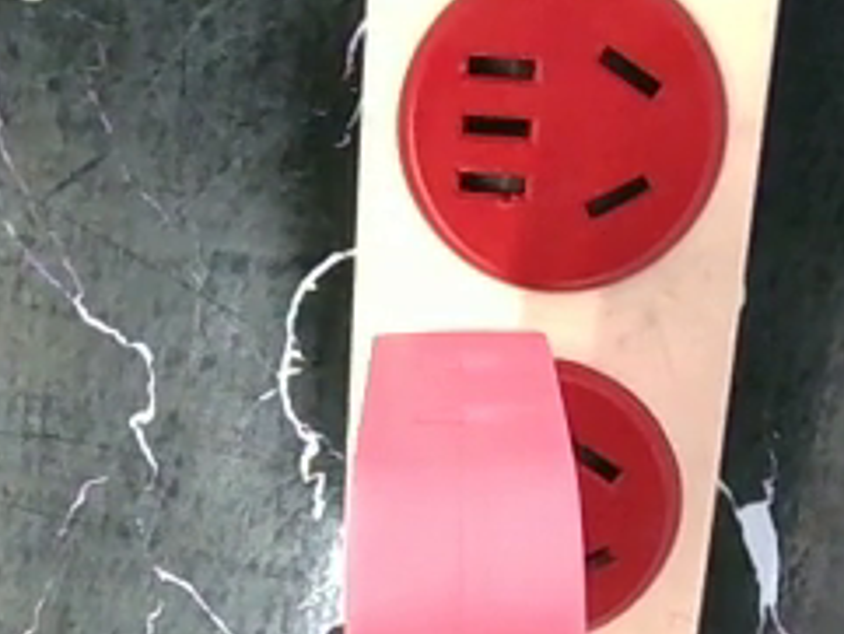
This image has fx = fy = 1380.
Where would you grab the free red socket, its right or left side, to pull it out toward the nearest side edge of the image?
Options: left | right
right
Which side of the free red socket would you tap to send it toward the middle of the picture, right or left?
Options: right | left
right
